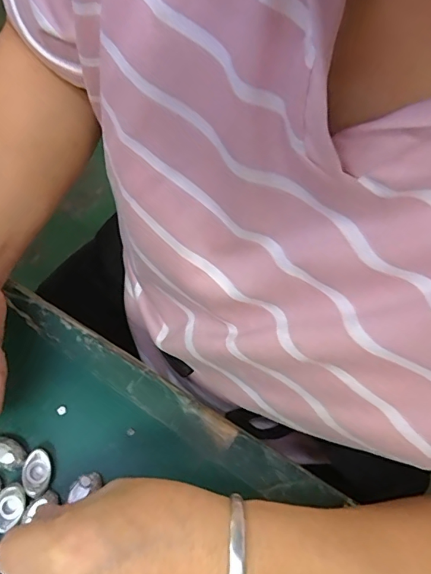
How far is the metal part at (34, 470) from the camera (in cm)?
28.4
